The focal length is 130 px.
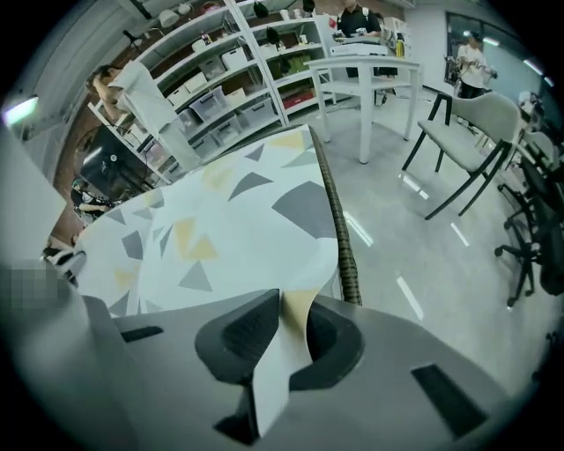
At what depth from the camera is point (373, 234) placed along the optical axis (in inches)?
29.08

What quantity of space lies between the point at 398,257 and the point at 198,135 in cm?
253.5

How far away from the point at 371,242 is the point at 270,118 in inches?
79.75

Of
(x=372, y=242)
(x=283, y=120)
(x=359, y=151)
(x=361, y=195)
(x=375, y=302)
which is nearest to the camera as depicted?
(x=375, y=302)

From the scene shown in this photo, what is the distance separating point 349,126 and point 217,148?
179.5cm

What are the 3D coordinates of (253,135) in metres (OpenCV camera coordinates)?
(-0.482, -1.495, 1.918)

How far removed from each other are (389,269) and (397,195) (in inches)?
20.61

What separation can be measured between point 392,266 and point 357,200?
1.606 feet

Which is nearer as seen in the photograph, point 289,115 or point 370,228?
point 370,228

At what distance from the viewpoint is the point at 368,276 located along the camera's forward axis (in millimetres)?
658

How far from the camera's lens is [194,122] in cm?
125.1

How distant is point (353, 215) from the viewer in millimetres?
830

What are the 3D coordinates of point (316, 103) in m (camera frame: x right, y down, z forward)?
(0.601, -2.169, 1.826)

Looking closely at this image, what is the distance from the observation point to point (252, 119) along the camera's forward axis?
1532 millimetres

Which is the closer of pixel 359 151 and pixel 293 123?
pixel 359 151

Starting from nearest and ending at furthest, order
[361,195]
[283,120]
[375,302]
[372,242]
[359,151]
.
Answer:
1. [375,302]
2. [372,242]
3. [361,195]
4. [359,151]
5. [283,120]

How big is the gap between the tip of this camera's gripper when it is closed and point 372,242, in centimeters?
83.0

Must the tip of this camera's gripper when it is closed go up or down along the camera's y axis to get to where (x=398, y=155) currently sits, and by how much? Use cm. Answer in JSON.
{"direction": "up", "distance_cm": 68.5}

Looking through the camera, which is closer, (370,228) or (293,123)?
(370,228)

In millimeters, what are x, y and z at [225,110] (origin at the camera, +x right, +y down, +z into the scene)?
(-741, -1491, 1320)

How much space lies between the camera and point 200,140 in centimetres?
145.3

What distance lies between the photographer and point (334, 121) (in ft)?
4.604

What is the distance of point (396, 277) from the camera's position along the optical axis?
59.9 cm

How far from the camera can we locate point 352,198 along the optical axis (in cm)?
88.2

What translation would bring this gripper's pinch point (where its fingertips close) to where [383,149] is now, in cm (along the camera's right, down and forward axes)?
(94.5, -76.8, 85.7)

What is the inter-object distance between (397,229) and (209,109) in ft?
7.510
